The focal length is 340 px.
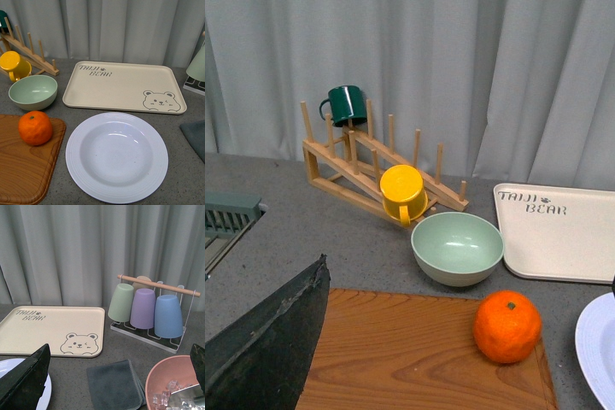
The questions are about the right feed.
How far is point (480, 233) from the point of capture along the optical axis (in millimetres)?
538

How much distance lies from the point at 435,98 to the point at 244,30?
391 millimetres

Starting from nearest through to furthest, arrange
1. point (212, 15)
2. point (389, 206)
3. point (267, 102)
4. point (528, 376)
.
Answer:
point (528, 376), point (389, 206), point (212, 15), point (267, 102)

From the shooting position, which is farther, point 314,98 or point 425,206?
point 314,98

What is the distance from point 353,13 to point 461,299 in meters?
0.551

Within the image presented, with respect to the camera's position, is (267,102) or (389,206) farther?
(267,102)

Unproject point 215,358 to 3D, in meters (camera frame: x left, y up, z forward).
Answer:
(0.036, -0.029, 0.065)

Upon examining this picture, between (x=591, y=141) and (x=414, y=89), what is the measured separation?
0.383 metres

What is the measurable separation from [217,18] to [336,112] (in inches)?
10.67

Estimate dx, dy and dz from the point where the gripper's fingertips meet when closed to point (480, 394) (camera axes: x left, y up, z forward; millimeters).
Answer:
(-57, -178, 249)

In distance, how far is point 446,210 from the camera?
26.02 inches

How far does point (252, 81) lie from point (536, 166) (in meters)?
0.629

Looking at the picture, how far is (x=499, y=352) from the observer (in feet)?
1.160

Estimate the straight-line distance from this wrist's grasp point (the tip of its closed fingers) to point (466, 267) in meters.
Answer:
0.426

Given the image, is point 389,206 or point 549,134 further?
point 549,134

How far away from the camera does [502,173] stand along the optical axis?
761mm

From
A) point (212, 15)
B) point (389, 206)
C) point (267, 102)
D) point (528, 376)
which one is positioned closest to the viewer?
point (528, 376)

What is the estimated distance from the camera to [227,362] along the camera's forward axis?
0.064 metres

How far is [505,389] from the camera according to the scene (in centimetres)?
35.4

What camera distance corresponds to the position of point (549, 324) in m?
0.437

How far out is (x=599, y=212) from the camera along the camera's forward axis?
663mm

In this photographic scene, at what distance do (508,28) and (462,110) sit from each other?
17.0 cm

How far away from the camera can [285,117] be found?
796 mm

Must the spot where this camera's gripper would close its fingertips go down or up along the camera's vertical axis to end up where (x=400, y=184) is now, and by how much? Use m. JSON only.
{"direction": "up", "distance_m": 0.056}

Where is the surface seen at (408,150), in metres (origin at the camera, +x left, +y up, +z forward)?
(0.004, 0.121, 0.768)

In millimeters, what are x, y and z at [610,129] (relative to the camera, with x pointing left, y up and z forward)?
(-406, 154, 660)

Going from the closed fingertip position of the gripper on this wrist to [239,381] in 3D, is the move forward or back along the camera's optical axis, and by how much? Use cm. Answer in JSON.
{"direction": "back", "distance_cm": 3.6}
